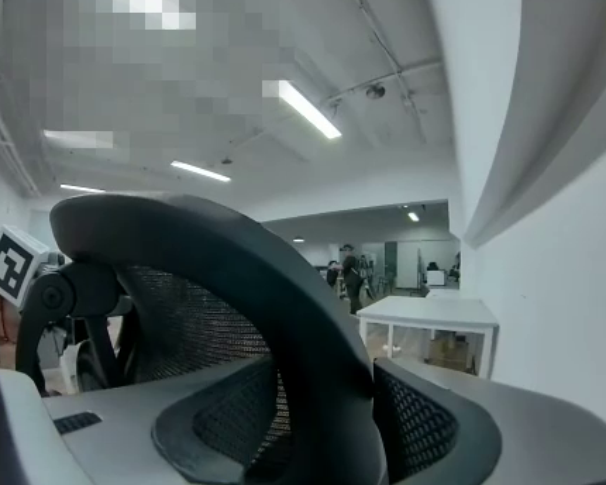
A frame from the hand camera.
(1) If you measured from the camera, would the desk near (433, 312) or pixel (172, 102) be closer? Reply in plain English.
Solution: Checking the desk near (433, 312) against pixel (172, 102), the one with less depth is the desk near (433, 312).
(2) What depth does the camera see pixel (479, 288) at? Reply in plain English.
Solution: Pixel (479, 288) is at a depth of 185 cm.
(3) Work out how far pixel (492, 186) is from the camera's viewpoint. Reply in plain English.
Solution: The camera sees pixel (492, 186) at a depth of 74 cm.
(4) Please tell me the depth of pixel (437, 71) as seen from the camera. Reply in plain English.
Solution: The distance from the camera to pixel (437, 71) is 158 cm.
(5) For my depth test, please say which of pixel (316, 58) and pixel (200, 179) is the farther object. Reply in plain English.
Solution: Of pixel (316, 58) and pixel (200, 179), the one farther from the camera is pixel (200, 179).
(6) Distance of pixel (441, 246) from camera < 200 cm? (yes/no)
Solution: No.
